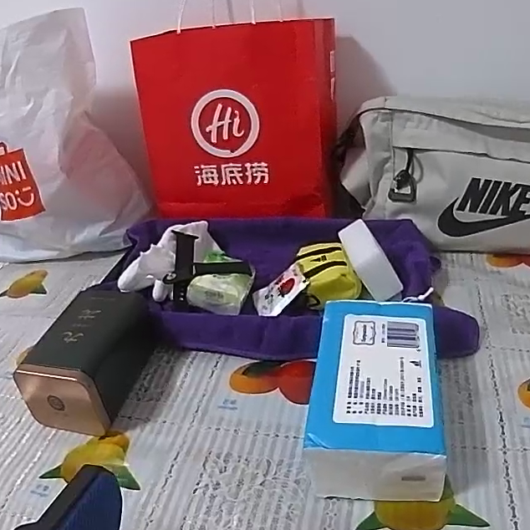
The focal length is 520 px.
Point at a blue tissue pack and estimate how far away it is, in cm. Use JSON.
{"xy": [374, 439], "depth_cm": 31.1}
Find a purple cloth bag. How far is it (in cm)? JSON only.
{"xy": [267, 242], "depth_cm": 62.7}
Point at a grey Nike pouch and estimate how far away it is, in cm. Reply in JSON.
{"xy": [481, 175], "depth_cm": 56.7}
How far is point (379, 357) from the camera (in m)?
0.37
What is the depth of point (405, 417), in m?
0.32
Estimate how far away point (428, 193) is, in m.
0.58
